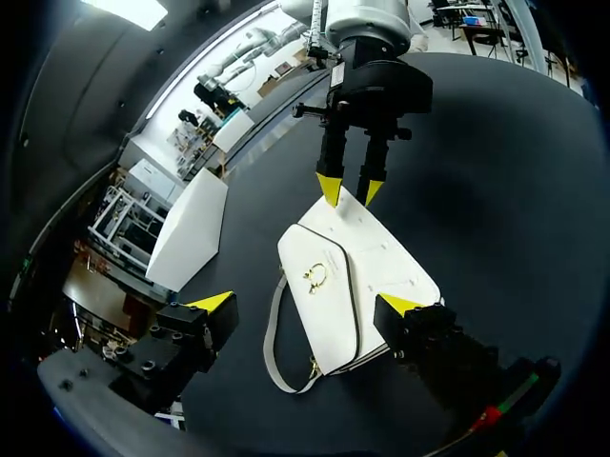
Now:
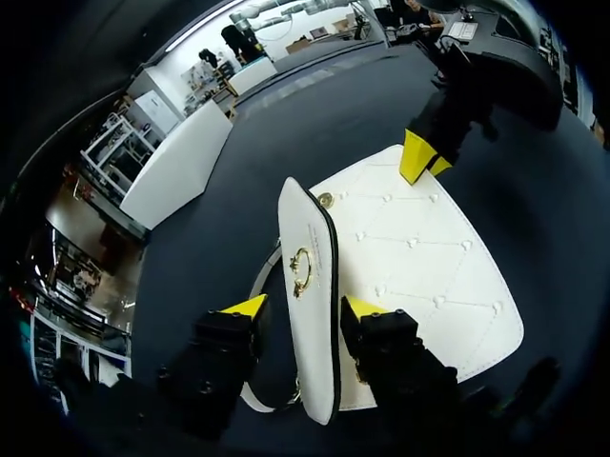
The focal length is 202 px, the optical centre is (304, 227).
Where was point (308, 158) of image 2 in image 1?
[293, 207]
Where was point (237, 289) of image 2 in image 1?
[261, 323]
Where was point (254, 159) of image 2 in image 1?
[252, 216]
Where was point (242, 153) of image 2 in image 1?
[242, 212]
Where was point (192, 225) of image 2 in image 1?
[214, 280]
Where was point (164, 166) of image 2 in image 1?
[179, 236]
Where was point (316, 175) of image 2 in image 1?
hidden
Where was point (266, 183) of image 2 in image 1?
[266, 235]
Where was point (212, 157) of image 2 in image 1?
[217, 220]
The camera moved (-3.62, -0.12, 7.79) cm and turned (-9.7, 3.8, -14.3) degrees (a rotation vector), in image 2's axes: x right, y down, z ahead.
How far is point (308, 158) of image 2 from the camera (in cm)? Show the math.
In image 1: (293, 207)
Lens distortion: small
With the camera's turn undone = (293, 207) rotated by (9.7, -3.8, 14.3) degrees = (289, 168)
Parallax in x = 289 − 308 = -19 px
Pixels from centre = 289 − 304 = -15 px
Depth = (focal length × move right − pixels from centre × move ahead) / parallax = (202 × (-3.62) − (-15) × 7.79) / (-19) = (-731.24 − (-116.85)) / (-19) = -614.39 / (-19) = 32.3 cm
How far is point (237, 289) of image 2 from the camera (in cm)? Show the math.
In image 1: (261, 323)
Lens distortion: too large to triangulate
Estimated depth ≈ 24.1 cm
